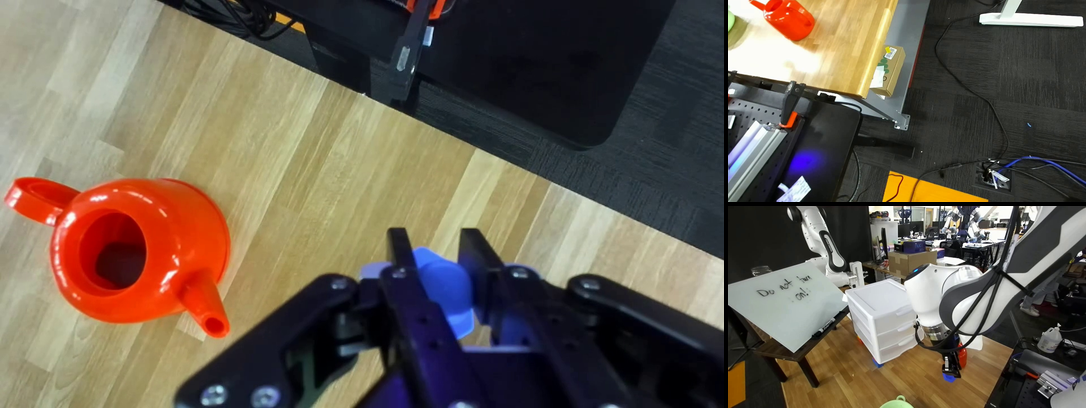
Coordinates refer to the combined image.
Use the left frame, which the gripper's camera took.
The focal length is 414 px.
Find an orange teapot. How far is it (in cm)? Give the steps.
Position in the image: (176, 239)
Edge pixels: (117, 323), (118, 179)
Size in pixels = √((118 - 117)² + (323 - 179)²) = 144 px
Real size ≈ 9.7 cm
Distance = focal length · real size / size in pixels = 414 · 9.7 / 144 = 27.9 cm
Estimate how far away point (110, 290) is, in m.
0.28
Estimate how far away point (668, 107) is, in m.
1.11
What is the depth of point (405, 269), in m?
0.13
